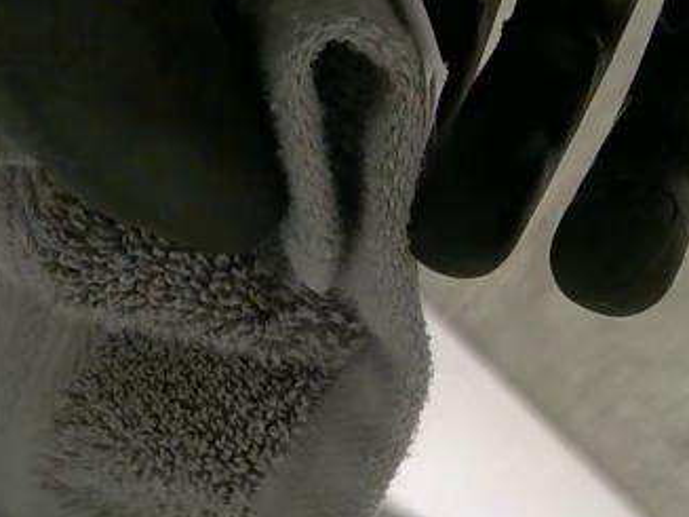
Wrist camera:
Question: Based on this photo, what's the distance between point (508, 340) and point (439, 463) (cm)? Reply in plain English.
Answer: Roughly 18.0 centimeters.

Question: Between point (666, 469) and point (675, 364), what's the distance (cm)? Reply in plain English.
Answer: 8.0 centimeters or so.

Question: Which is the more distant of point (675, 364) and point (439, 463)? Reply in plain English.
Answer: Point (675, 364) is deeper.

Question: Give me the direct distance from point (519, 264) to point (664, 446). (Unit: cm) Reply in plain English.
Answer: It comes to 17.9 centimeters.

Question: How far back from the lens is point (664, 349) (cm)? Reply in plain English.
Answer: It's about 61.3 centimeters away.

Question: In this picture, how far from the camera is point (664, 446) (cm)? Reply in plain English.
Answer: 61.1 centimeters.

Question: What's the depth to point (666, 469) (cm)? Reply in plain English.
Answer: Roughly 61.0 centimeters.

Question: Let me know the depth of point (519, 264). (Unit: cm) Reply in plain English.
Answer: Its depth is about 67.4 centimeters.

